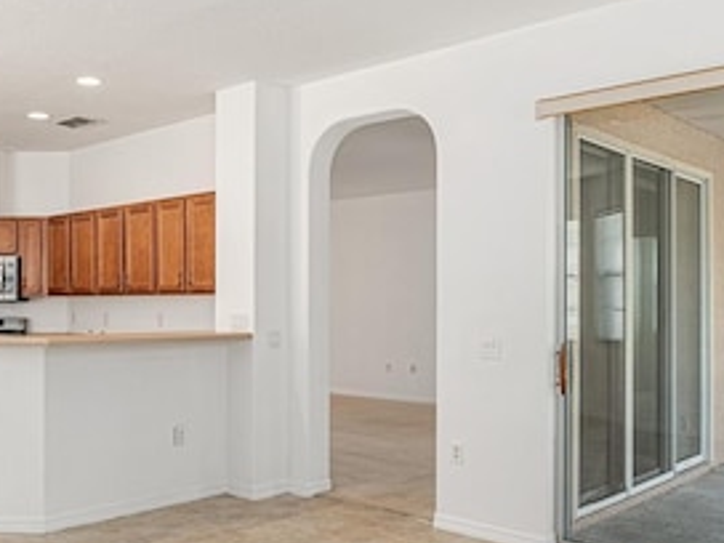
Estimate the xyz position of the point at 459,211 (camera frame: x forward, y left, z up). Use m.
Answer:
(4.93, -0.52, 0.34)

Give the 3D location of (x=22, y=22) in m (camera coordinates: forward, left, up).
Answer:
(4.16, 1.79, 1.31)

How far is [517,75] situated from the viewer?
15.5ft

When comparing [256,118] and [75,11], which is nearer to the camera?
[75,11]

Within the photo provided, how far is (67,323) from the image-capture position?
7848 millimetres

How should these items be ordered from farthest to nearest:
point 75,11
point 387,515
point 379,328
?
point 379,328 > point 387,515 > point 75,11

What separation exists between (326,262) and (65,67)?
2.18m

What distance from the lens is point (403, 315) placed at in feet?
37.7

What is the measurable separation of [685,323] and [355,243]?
7799 mm

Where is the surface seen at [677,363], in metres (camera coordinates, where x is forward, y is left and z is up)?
(4.51, -1.54, -0.47)

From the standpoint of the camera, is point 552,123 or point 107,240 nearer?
point 552,123

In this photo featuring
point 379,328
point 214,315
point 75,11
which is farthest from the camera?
point 379,328

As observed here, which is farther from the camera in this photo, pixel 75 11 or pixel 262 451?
pixel 262 451

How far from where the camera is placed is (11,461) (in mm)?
4446

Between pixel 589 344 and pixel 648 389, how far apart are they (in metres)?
0.37

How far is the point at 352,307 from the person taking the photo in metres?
12.1

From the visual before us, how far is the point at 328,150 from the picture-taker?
582cm

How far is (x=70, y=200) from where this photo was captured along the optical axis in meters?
7.85

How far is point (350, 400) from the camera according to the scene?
11407 mm

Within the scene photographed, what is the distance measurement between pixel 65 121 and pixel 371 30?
3.12m

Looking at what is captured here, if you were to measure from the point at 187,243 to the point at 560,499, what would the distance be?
329cm

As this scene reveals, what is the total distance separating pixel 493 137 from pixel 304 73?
4.44ft

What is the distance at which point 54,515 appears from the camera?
14.8 ft
